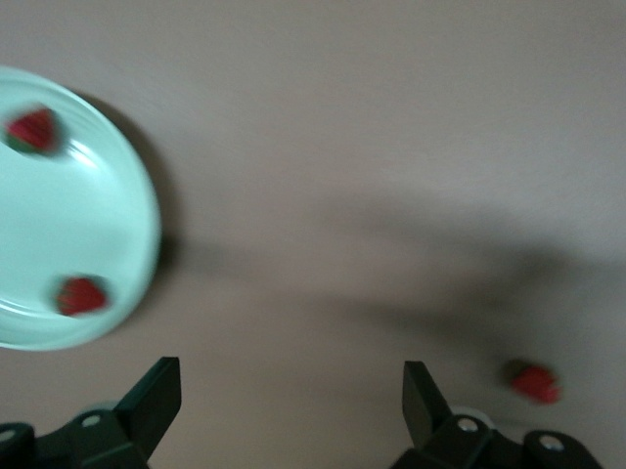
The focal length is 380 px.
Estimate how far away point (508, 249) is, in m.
0.306
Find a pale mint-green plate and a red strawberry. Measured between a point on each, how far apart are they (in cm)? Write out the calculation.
Pale mint-green plate: at (79, 209), depth ≈ 28.6 cm
Red strawberry: at (79, 295), depth ≈ 27.9 cm
Gap in the image plane ≈ 6.4 cm
Depth gap = 28.6 - 27.9 = 0.7 cm
Straight-line distance = sqrt(gap in the image plane^2 + depth gap^2) = sqrt(6.4^2 + 0.7^2) = 6.4 cm
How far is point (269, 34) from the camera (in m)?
0.273
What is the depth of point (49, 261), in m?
0.292
